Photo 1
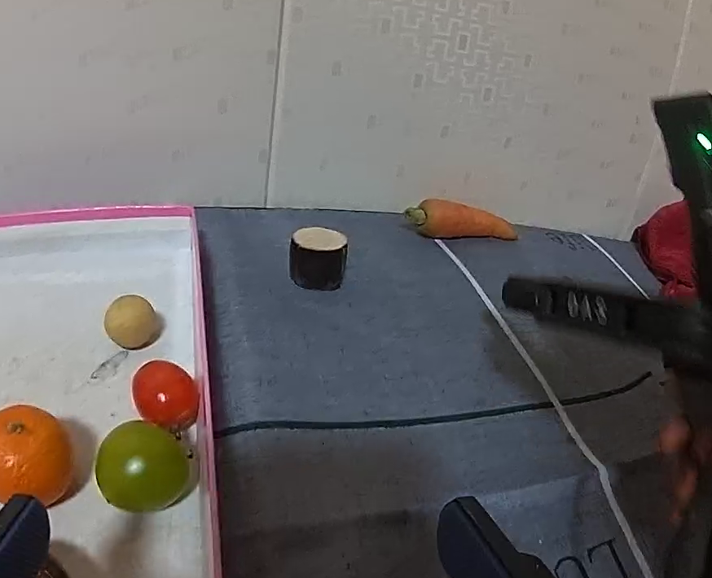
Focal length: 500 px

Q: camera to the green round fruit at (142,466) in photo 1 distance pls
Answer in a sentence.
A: The camera is separated from the green round fruit at (142,466) in photo 1 by 5.7 inches.
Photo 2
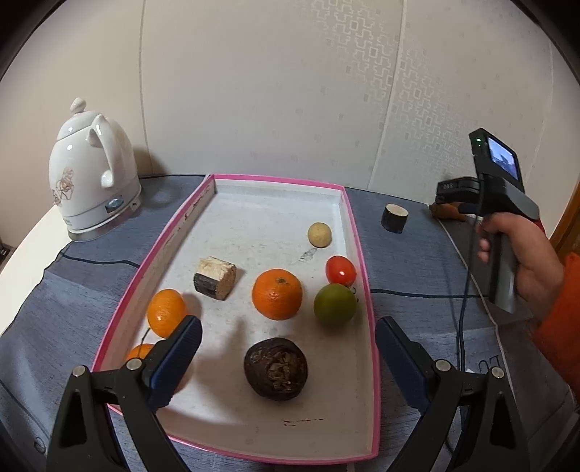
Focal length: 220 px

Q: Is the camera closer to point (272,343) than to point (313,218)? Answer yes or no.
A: yes
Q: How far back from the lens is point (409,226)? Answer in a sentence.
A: The z-distance from the camera to point (409,226) is 11.5 inches.
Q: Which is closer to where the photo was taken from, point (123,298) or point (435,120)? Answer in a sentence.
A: In this photo, of point (123,298) and point (435,120), the one closer to the camera is point (123,298).
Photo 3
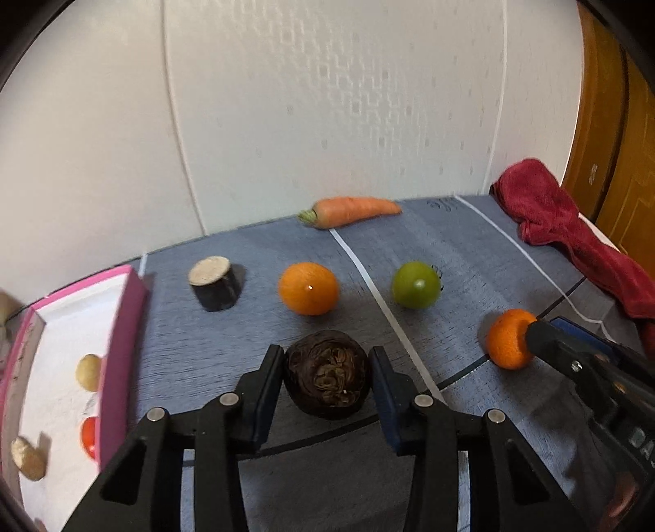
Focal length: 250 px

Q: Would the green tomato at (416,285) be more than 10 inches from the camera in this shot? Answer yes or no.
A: no
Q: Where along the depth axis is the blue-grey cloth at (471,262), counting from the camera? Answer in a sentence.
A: The camera sees the blue-grey cloth at (471,262) at a depth of 8.0 inches.
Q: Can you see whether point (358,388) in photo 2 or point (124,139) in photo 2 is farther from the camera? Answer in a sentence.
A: Measured from the camera, the farther of point (358,388) in photo 2 and point (124,139) in photo 2 is point (124,139) in photo 2.
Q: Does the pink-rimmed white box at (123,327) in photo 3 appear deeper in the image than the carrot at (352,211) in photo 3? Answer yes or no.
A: no
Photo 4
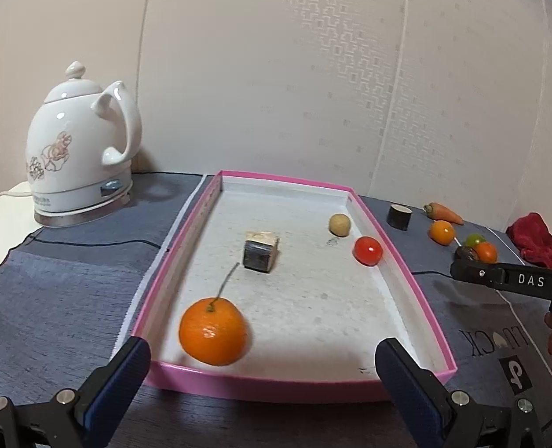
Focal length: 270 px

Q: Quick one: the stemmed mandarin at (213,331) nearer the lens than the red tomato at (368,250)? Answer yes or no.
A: yes
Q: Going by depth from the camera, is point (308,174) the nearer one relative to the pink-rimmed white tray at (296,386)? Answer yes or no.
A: no
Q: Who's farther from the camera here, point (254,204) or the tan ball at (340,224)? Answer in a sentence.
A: Between point (254,204) and the tan ball at (340,224), the one lying at greater depth is point (254,204).
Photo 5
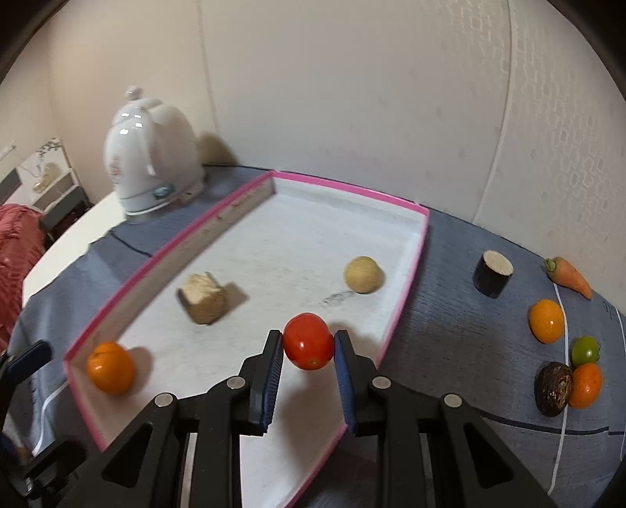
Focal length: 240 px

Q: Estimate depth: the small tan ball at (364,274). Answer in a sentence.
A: Relative to the camera, the small tan ball at (364,274) sits at a depth of 6.4 inches.
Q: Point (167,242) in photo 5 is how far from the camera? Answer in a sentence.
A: Judging by eye, point (167,242) in photo 5 is 9.2 inches from the camera.
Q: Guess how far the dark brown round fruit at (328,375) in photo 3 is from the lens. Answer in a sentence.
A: The camera sees the dark brown round fruit at (328,375) in photo 3 at a depth of 3.9 inches.
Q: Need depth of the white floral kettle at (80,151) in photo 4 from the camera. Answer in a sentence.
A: The camera depth at the white floral kettle at (80,151) in photo 4 is 9.0 inches.
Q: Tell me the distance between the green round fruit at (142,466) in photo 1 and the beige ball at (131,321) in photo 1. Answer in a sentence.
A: The straight-line distance between the green round fruit at (142,466) in photo 1 and the beige ball at (131,321) in photo 1 is 3.5 inches.
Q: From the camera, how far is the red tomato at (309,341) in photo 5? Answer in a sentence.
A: The range from the camera to the red tomato at (309,341) in photo 5 is 4.3 inches.
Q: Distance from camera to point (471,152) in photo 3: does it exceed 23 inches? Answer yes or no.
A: no
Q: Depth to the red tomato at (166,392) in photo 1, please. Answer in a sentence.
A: From where the picture was taken, the red tomato at (166,392) in photo 1 is about 7.1 inches away.
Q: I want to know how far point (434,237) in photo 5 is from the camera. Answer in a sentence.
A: The distance from the camera to point (434,237) in photo 5 is 8.6 inches.
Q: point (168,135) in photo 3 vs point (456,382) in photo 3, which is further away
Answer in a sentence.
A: Ranking point (168,135) in photo 3 and point (456,382) in photo 3 by depth, the farther comes out as point (168,135) in photo 3.
